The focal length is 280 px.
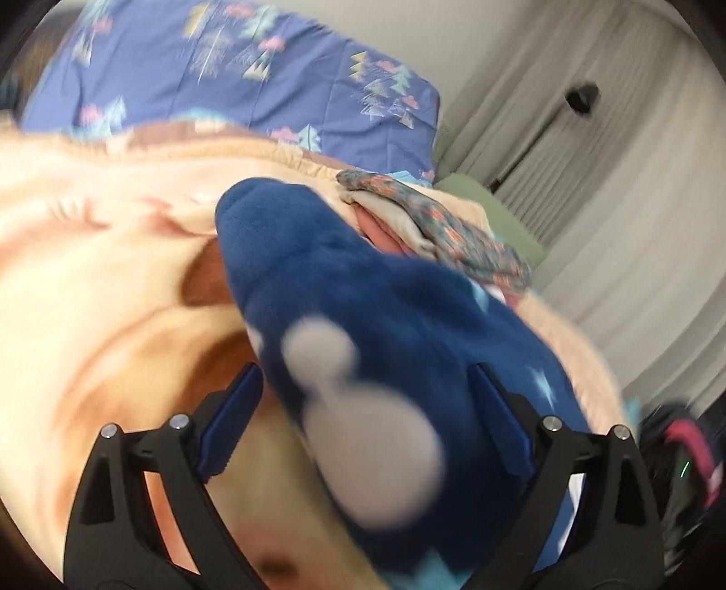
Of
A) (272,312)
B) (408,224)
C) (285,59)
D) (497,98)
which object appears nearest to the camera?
(272,312)

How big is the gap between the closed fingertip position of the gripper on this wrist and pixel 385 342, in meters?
0.03

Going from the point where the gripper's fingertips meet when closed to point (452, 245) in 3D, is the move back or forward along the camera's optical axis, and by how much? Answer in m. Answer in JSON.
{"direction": "forward", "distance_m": 0.140}

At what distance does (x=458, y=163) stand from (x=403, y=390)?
148.0 centimetres

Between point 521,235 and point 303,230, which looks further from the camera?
point 521,235

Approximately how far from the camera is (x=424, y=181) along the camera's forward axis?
1051mm

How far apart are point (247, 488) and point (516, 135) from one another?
1.48 metres

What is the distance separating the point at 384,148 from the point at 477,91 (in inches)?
31.63

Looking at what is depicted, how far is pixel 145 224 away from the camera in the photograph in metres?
0.18

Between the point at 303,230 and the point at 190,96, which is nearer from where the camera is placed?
the point at 303,230

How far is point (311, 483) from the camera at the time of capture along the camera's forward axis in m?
0.11

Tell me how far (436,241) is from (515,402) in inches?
8.31

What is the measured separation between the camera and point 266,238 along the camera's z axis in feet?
0.42

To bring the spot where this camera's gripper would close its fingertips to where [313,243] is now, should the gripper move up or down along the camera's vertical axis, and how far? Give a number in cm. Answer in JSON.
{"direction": "up", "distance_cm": 5.5}

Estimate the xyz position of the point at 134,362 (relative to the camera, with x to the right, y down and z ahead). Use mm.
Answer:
(-127, 41, 112)

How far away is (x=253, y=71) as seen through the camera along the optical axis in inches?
23.31

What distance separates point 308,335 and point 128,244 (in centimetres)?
18.1

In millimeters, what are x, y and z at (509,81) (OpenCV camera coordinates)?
(751, -1062, 988)

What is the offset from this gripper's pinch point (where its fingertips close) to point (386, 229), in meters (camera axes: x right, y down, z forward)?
(0.030, -0.110, 0.223)

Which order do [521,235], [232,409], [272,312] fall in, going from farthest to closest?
[521,235], [272,312], [232,409]

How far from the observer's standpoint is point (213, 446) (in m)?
0.07

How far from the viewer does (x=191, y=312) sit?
0.496 feet

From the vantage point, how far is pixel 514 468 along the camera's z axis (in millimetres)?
64

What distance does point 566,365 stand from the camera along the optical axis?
0.34 meters

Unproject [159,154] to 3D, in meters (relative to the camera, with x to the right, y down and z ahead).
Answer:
(-0.337, -0.221, 0.328)

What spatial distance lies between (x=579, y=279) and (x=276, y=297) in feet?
3.94

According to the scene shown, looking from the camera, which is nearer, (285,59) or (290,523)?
(290,523)
